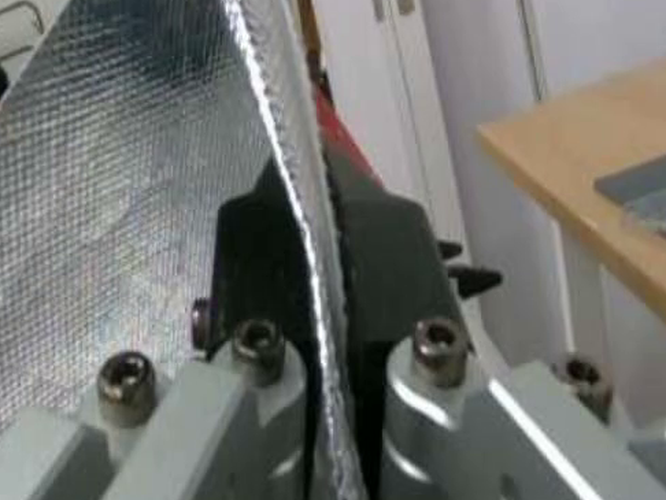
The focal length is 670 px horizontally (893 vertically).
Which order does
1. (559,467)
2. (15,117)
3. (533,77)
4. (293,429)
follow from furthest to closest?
(533,77)
(15,117)
(293,429)
(559,467)

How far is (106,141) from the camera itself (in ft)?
0.514

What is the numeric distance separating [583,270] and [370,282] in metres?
0.929

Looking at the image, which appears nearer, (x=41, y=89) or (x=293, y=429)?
(x=293, y=429)

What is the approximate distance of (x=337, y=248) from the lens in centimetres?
12.0

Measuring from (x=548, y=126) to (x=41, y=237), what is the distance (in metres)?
0.799

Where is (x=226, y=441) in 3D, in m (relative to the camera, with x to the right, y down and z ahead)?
(-0.013, 0.017, 0.080)

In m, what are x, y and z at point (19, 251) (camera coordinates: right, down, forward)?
(-0.076, 0.001, 0.155)

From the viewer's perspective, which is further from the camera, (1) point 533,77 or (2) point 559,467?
(1) point 533,77

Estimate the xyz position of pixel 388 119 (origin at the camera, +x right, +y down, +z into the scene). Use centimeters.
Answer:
(9.8, -17.9, 122.1)

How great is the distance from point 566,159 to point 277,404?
706mm

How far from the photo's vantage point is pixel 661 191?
0.603 m

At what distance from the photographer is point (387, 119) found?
1.221 m

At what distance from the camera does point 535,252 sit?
1.459m

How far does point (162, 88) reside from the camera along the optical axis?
15.6 centimetres

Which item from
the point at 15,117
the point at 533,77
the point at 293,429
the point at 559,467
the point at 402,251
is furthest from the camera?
the point at 533,77

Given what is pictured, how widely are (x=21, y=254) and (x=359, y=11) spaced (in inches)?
42.50

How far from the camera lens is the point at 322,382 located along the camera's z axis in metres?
0.104

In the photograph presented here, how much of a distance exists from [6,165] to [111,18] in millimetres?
37

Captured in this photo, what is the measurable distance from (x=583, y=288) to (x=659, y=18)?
0.583 metres

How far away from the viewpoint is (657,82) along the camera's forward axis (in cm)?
87.5

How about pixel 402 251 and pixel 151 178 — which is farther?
pixel 151 178

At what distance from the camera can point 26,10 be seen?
2.835m
